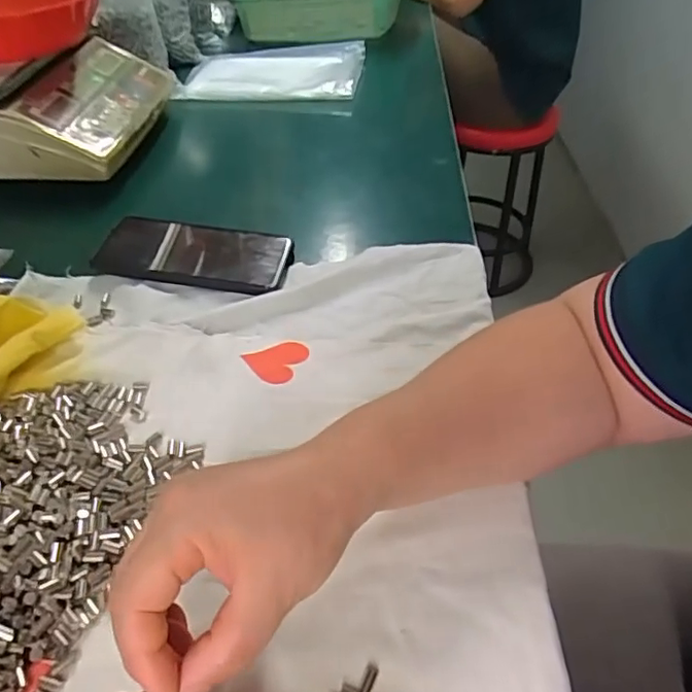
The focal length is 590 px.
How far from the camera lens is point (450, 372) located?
1.069 feet

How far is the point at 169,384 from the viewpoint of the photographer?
39.8 cm

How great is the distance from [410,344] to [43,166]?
424mm

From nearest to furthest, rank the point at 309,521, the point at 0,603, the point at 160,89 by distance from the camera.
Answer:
the point at 309,521 < the point at 0,603 < the point at 160,89

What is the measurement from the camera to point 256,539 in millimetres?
222

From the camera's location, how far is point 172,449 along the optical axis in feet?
1.165

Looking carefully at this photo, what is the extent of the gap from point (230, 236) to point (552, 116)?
1.100 m

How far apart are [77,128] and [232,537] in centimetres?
53.9

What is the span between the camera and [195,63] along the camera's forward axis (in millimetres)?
915

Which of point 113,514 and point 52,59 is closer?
point 113,514

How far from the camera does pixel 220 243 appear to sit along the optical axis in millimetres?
506

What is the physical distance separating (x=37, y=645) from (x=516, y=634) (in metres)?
0.225

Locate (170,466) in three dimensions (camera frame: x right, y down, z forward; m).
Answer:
(-0.106, 0.073, 0.349)

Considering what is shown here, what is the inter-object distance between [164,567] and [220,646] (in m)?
0.036

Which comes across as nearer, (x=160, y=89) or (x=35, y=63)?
(x=35, y=63)

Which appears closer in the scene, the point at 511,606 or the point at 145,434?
the point at 511,606

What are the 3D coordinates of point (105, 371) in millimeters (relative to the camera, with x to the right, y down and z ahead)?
(-169, 18, 403)

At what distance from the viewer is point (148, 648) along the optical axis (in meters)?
0.206

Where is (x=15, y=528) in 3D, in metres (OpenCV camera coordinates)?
(-0.175, 0.097, 0.303)

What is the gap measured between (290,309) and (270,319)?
0.064ft

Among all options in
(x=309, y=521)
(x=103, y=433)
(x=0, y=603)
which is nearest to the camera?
(x=309, y=521)

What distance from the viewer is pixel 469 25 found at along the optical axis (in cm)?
120.4

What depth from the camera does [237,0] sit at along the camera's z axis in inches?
36.13
